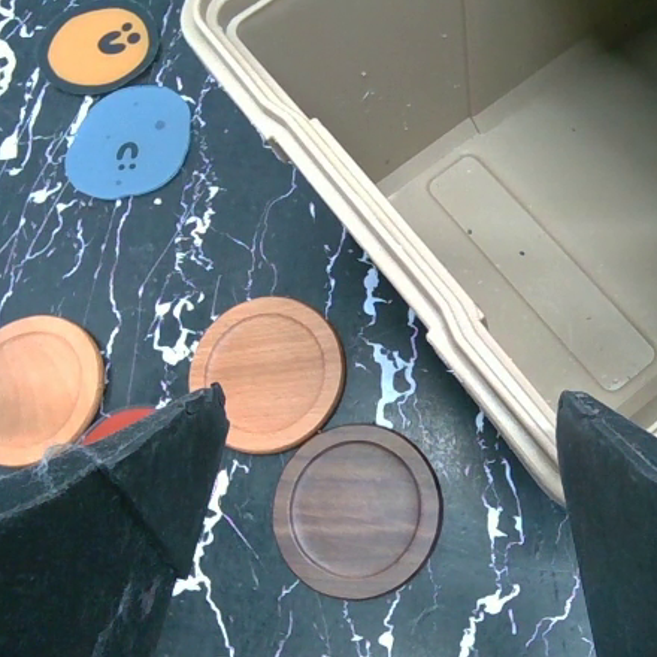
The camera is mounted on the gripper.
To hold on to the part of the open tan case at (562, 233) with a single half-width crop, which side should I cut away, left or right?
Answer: left
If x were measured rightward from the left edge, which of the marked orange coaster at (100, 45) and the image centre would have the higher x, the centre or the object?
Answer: the centre
